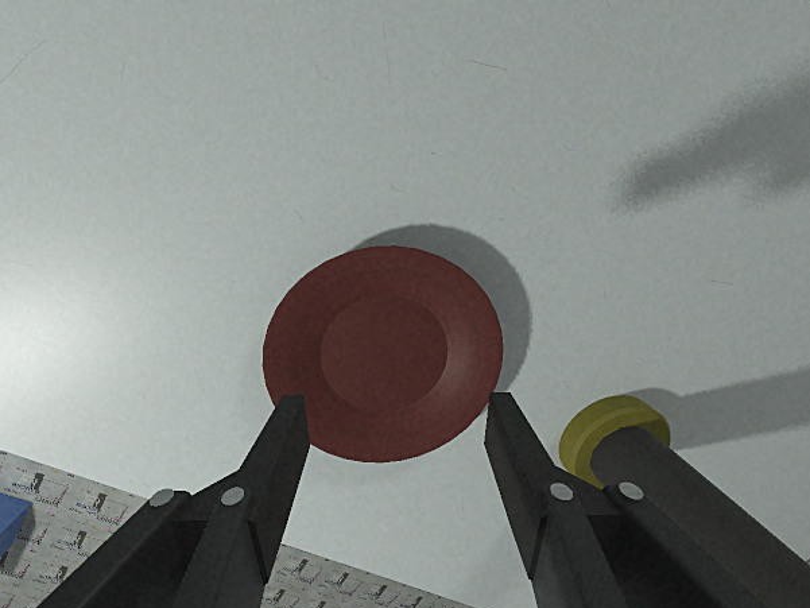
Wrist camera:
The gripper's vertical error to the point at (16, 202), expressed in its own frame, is 0.059 m up.
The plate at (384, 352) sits 0.259 m from the camera.
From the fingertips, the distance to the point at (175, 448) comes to 0.230 m.
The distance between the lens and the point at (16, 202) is 0.203 m.
